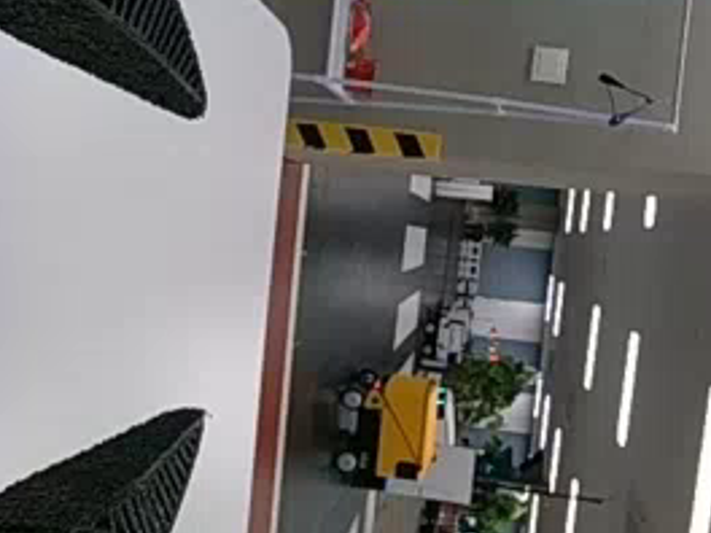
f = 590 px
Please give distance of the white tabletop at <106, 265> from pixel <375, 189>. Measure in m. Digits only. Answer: 4.73
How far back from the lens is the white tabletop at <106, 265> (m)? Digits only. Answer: 0.38
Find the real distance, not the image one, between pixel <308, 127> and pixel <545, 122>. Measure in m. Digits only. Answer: 0.88
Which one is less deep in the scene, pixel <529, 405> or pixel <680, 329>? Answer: pixel <680, 329>
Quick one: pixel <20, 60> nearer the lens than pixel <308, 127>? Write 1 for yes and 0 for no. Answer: 1
